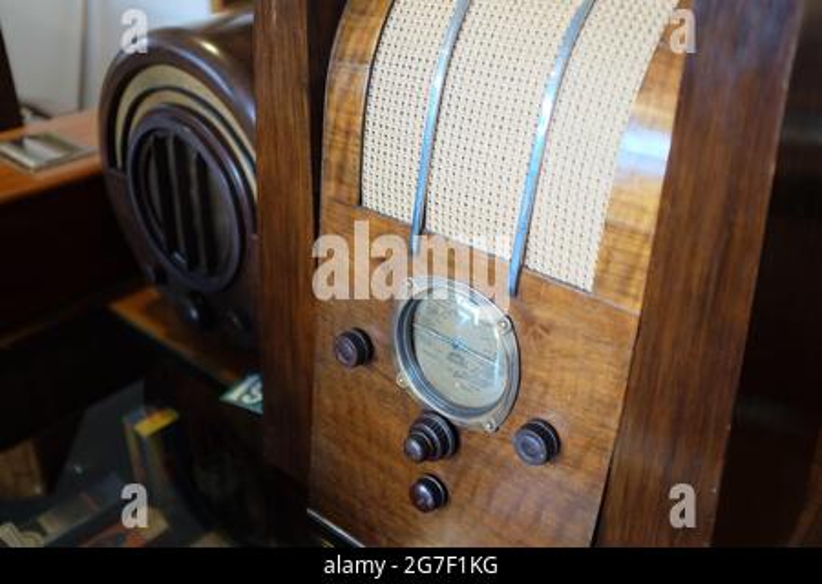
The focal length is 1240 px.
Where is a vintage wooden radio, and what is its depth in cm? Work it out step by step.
Pixel: (189, 166)
Edges: (174, 31), (210, 331)
Apparent size = sqrt((210 - 174)^2 + (331 - 31)^2) = 302 px
True size: about 29.6 cm
Depth = focal length * true size / apparent size = 1240 * 29.6 / 302 = 121.5 cm
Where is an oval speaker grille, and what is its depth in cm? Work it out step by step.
Pixel: (187, 198)
Edges: (161, 110), (214, 291)
Apparent size = sqrt((214 - 161)^2 + (291 - 110)^2) = 189 px
True size: about 18.7 cm
Depth = focal length * true size / apparent size = 1240 * 18.7 / 189 = 122.7 cm
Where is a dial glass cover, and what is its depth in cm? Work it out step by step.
Pixel: (457, 353)
Edges: (415, 281), (497, 427)
Apparent size = sqrt((497 - 415)^2 + (427 - 281)^2) = 167 px
True size: about 13.5 cm
Depth = focal length * true size / apparent size = 1240 * 13.5 / 167 = 100.2 cm
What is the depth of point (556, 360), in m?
0.931
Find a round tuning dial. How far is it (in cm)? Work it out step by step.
Pixel: (432, 438)
Edges: (406, 449), (453, 429)
Apparent size = sqrt((453 - 406)^2 + (449 - 429)^2) = 51 px
True size: about 4.2 cm
Depth = focal length * true size / apparent size = 1240 * 4.2 / 51 = 102.1 cm
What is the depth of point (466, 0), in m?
0.935
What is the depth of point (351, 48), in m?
0.992
